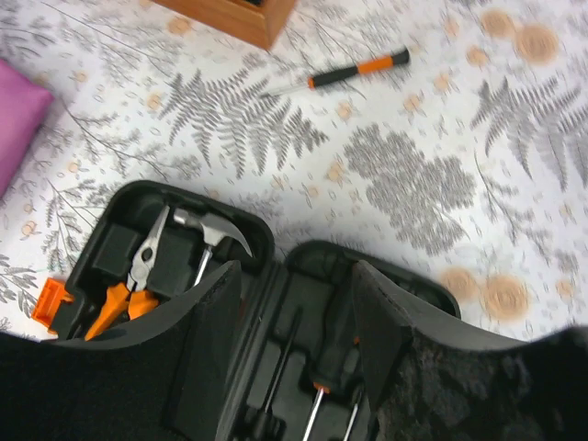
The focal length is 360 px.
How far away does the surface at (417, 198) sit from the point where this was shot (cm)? Approximately 31.6 cm.
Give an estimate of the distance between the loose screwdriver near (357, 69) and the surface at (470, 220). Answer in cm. Approximately 16.8 cm.
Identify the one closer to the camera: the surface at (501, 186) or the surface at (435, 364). The surface at (435, 364).
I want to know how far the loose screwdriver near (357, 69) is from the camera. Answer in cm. Approximately 32.4 cm.
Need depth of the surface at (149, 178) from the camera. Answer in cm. Approximately 32.7 cm.
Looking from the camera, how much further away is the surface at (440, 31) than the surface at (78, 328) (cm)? Approximately 5.9 cm.
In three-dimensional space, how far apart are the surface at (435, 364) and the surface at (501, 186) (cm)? Approximately 30.4 cm.
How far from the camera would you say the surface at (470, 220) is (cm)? Approximately 31.2 cm.
